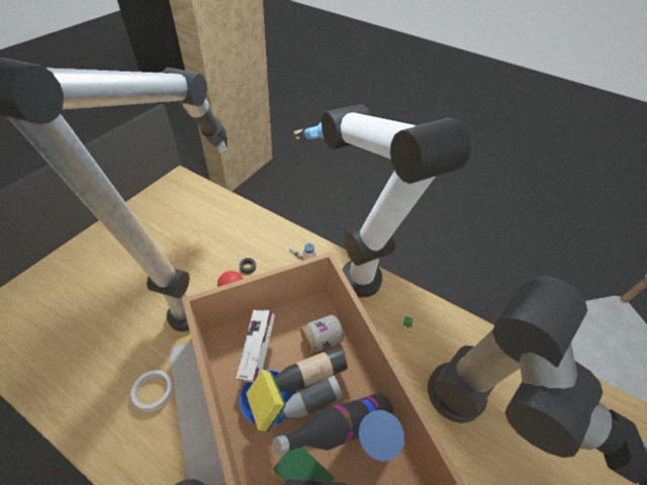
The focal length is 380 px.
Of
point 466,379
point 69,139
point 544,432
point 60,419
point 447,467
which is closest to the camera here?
point 69,139

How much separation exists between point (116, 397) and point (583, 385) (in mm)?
988

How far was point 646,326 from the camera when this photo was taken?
5.091 feet

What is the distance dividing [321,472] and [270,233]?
73.4 cm

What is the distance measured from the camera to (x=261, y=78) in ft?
7.712

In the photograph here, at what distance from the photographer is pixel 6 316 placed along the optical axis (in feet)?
3.431

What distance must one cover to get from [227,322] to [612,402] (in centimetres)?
103.7

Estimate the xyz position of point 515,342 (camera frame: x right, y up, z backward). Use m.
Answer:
(0.324, -0.168, -0.639)

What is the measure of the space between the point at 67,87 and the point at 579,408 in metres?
0.879

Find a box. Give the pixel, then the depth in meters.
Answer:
(256, 346), 0.927 meters

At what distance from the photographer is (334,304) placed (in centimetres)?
110.9

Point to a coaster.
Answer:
(381,435)

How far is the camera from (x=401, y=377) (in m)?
0.821

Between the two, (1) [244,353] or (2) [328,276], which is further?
(2) [328,276]

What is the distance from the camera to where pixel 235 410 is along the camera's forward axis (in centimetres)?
91.6

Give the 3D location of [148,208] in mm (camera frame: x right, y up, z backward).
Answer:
(-623, 120, -1341)

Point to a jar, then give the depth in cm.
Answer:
(321, 333), 97.7 cm

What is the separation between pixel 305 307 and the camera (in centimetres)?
111.1

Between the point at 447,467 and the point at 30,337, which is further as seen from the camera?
the point at 30,337

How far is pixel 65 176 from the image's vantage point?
1.837 ft
